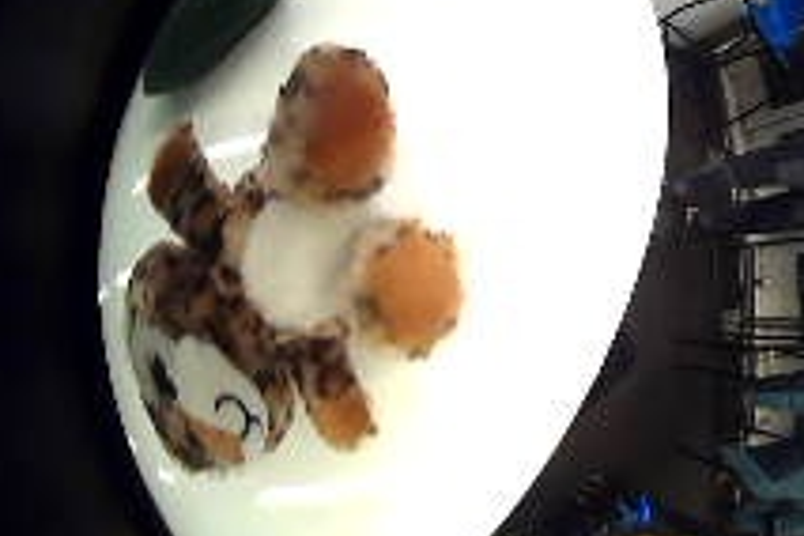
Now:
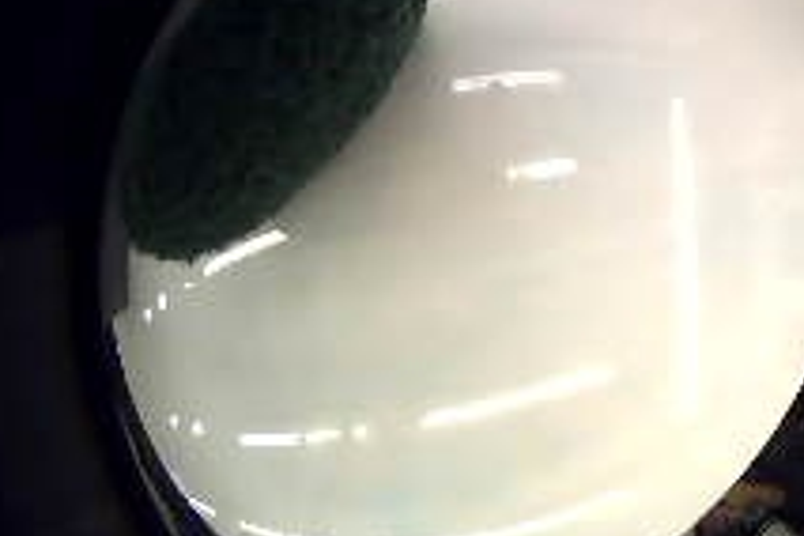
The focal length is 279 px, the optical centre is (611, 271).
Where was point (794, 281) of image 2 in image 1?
[541, 217]
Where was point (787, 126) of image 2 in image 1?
[536, 72]
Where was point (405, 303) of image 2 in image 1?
out of view
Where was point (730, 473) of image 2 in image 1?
[492, 486]
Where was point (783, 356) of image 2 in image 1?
[538, 313]
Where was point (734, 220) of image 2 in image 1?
[438, 131]
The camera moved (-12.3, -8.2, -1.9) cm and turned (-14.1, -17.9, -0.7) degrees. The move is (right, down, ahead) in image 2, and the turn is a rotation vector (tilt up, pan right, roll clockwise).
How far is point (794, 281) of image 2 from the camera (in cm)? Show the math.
In image 1: (541, 217)
Lens distortion: too large to triangulate
Depth by eye ≈ 17.9 cm
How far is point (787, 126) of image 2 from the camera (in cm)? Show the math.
In image 1: (536, 72)
Lens distortion: too large to triangulate
Depth by eye ≈ 15.7 cm
